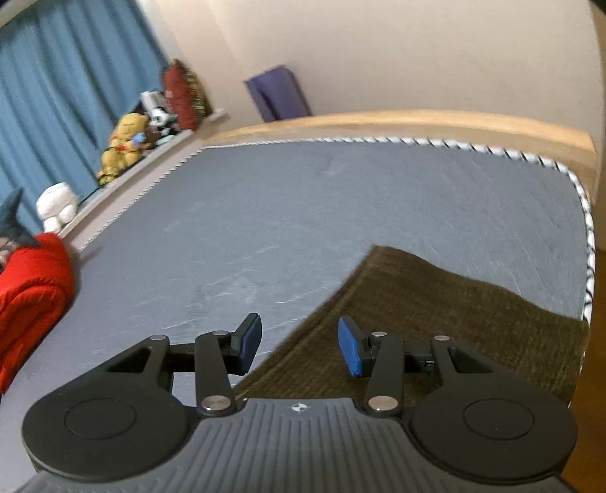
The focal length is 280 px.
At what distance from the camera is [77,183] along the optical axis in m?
1.40

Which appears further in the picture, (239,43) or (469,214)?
(239,43)

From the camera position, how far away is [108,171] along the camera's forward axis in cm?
123.2

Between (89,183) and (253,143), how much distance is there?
4.438ft

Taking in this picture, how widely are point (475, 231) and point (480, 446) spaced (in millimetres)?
306

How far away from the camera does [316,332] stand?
0.27m

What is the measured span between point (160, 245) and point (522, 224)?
0.70 m

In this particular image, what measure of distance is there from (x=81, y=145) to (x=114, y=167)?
0.54 metres

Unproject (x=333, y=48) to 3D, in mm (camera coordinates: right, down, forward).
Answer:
(115, -765, 838)

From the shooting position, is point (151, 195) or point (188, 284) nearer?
point (188, 284)

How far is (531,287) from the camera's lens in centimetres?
20.7

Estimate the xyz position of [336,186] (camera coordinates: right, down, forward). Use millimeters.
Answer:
(58, -116, 466)

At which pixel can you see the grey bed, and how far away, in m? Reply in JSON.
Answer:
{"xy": [303, 212], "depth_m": 0.447}

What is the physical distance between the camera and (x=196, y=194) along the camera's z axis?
30.27 inches

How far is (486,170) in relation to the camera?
34.7cm

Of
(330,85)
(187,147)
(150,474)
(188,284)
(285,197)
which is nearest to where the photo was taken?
(150,474)

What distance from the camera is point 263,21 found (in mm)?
923

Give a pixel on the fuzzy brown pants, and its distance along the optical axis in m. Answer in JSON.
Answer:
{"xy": [435, 303], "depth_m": 0.237}

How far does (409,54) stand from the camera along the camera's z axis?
670mm
